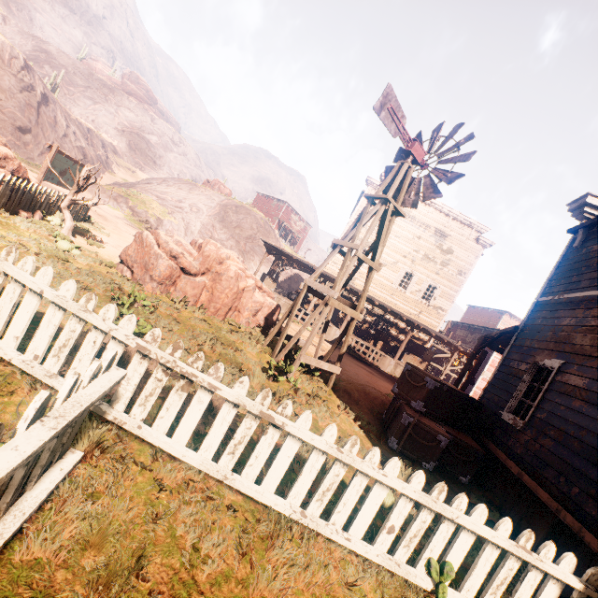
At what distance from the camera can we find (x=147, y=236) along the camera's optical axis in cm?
848

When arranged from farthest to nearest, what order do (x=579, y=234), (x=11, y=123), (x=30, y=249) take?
1. (x=11, y=123)
2. (x=579, y=234)
3. (x=30, y=249)

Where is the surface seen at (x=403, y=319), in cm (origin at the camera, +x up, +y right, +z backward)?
(-125, 647, -1858)

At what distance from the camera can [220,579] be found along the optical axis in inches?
85.5

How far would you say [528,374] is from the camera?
7137 millimetres

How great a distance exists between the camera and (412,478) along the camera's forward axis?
2.99 m

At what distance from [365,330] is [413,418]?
17.0 m

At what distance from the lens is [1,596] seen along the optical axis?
1.52 metres

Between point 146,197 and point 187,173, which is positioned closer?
point 146,197

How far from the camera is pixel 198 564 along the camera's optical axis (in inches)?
86.4

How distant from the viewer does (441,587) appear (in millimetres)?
2871

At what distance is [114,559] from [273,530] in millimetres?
1431

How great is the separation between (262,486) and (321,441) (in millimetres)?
774

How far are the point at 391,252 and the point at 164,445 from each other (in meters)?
22.5

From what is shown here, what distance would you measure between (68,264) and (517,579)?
32.4ft

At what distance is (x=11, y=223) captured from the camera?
7.54 m

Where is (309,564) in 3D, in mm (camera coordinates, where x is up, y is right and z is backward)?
(-2249, 91, -2529)

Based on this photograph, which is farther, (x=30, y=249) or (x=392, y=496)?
(x=30, y=249)

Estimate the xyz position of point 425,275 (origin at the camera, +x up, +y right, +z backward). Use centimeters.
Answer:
(183, 974, -2300)

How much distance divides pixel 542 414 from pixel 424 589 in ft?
15.4

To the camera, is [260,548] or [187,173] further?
[187,173]

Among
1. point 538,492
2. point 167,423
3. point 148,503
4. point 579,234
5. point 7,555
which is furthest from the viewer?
point 579,234

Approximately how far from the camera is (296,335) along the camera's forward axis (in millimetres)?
7980
